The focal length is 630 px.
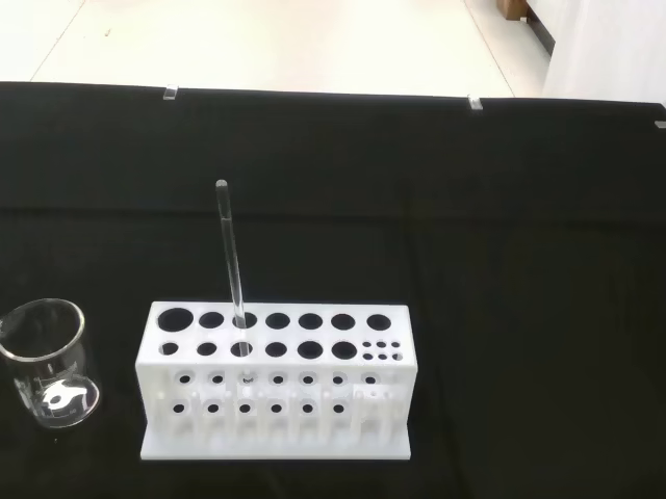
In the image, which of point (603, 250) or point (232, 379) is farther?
point (603, 250)

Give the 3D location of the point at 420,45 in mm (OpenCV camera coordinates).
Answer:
(392, -940, 2922)

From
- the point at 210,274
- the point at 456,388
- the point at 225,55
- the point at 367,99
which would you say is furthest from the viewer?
the point at 225,55

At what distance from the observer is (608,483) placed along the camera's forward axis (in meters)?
0.55

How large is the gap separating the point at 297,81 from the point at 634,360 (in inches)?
82.25

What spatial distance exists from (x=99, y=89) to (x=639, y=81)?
97.5cm

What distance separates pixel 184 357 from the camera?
20.21 inches

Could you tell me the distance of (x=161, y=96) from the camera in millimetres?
1011

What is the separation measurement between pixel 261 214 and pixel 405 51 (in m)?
2.26

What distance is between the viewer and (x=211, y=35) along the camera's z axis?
276.7cm

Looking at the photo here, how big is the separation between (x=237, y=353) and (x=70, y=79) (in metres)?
2.16

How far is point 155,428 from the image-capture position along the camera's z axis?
549 mm

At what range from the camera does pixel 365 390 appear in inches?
21.16

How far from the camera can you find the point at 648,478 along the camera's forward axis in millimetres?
560

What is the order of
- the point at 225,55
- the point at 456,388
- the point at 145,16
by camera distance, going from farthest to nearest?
the point at 145,16, the point at 225,55, the point at 456,388

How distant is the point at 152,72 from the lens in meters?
2.47

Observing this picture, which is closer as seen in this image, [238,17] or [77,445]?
[77,445]

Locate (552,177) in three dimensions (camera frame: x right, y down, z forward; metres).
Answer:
(0.310, -0.104, 0.915)

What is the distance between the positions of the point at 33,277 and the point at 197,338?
0.27m

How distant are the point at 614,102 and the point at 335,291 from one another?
0.69 metres

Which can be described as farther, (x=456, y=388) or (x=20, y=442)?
(x=456, y=388)

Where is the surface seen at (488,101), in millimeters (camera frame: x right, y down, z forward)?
(259, -252, 1078)

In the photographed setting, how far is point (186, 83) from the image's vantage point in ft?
7.99
